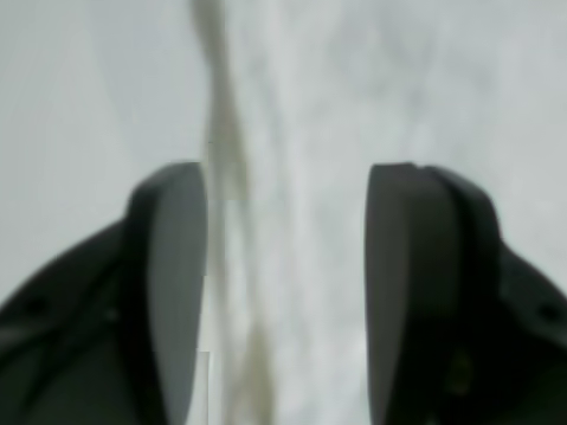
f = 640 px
closest to lens, the surface at (6, 327) or the surface at (258, 134):
surface at (6, 327)
sensor-to-surface at (4, 191) distance (centimeters):
19.3
depth to the surface at (154, 92) (centimeters):
20.2
camera depth of the surface at (289, 153) (centimeters):
20.5
estimated depth of the surface at (91, 126) (centimeters):
19.8
